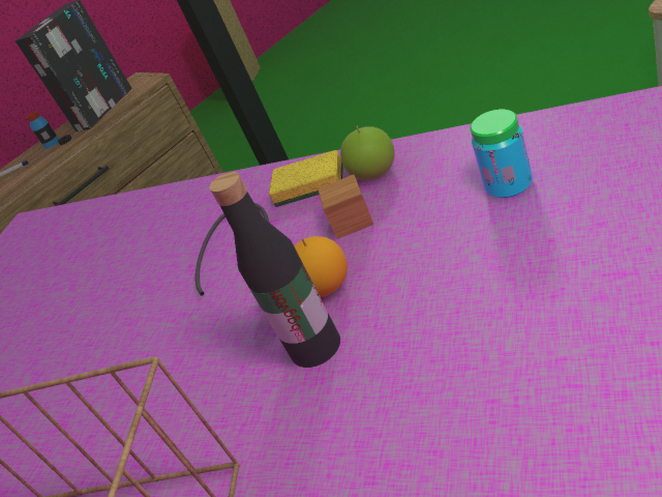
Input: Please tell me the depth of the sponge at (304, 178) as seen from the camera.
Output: around 100.1 centimeters
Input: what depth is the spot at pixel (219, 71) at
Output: around 247.5 centimeters
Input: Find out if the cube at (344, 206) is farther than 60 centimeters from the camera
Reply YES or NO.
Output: YES
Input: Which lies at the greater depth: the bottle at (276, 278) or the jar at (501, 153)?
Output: the jar
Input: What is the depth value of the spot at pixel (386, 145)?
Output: around 94.3 centimeters
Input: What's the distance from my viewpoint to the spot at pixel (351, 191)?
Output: around 88.1 centimeters
